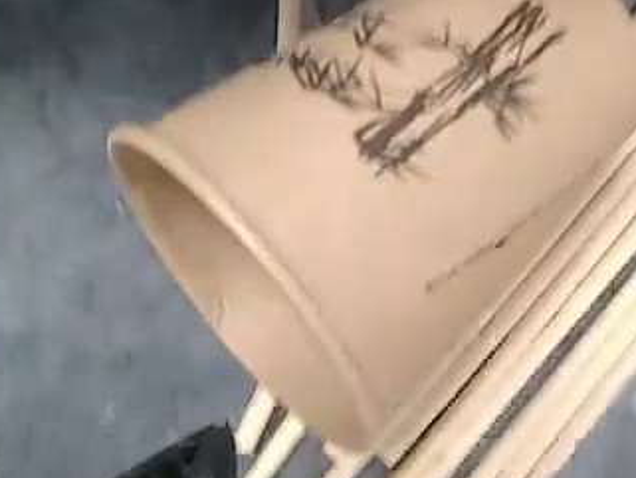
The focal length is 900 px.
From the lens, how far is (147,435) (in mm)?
206

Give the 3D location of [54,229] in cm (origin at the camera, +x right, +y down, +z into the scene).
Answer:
(-6.0, -0.2, 20.5)

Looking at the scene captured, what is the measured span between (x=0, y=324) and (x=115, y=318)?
0.084ft

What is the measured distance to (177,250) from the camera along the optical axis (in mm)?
193

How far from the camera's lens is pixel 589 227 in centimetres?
23.0

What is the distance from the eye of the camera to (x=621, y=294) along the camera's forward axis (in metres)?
0.233

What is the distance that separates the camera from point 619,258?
23.3 centimetres

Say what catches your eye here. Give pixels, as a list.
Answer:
- tipped cup [389,195]

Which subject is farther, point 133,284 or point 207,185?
point 133,284

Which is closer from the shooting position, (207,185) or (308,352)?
(207,185)

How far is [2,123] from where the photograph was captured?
20.4 cm

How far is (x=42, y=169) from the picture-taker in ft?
0.673

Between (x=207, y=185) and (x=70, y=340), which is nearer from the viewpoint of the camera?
(x=207, y=185)

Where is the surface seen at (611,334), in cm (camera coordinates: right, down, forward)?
(7.4, 2.4, 23.2)

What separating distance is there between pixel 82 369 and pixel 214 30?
0.278 feet

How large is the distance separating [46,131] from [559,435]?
0.480 ft

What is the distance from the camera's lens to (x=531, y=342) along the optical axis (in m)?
0.226

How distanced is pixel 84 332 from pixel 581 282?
0.404 ft
